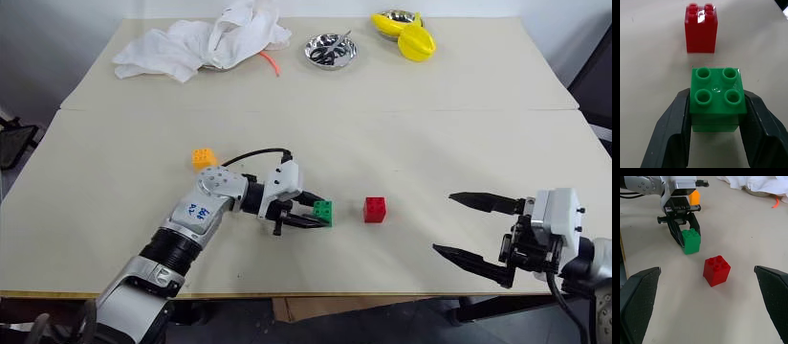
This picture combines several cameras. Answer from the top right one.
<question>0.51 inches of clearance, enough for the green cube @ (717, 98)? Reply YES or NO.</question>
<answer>NO.</answer>
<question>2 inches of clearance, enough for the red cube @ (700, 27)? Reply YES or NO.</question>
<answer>YES.</answer>
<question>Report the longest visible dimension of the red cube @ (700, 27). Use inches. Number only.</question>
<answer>2.1</answer>
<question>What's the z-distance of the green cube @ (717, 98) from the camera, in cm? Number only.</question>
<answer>7.9</answer>
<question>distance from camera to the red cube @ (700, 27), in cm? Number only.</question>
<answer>14.2</answer>
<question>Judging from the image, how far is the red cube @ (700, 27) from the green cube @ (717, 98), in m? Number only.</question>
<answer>0.093</answer>
